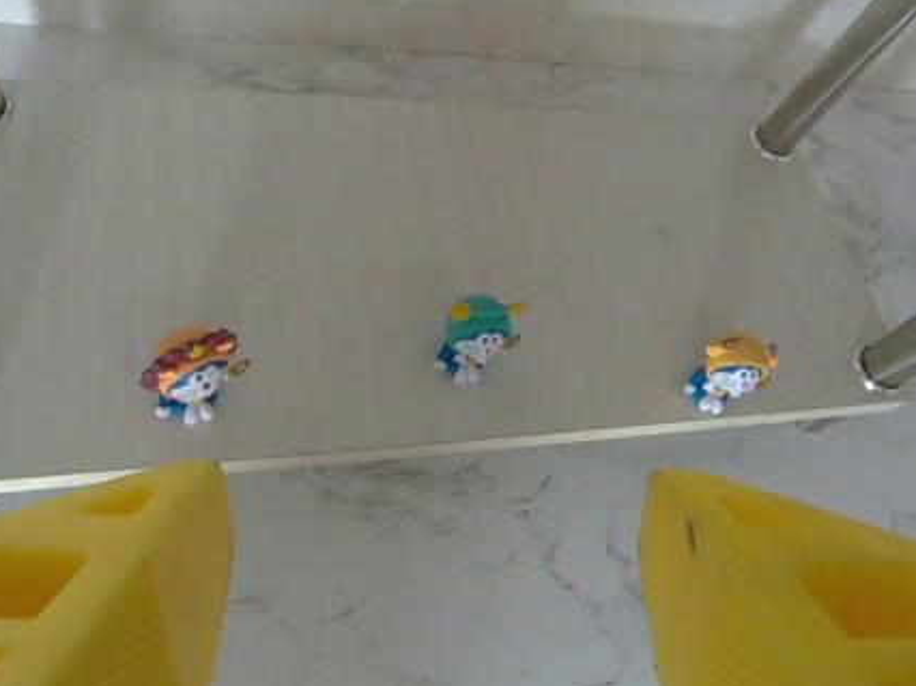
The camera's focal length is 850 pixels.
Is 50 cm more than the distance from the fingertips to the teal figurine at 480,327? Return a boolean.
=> True
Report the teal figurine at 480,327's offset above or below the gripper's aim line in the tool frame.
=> Down: 13.4 cm
